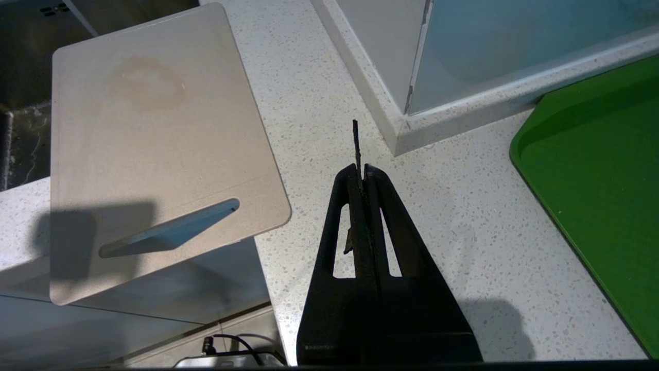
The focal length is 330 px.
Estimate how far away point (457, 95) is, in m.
0.353
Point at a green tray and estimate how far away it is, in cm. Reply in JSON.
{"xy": [584, 147], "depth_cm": 36.7}
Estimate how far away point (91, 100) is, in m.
0.427
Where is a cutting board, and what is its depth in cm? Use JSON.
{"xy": [168, 187], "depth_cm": 37.0}
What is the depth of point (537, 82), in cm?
36.4
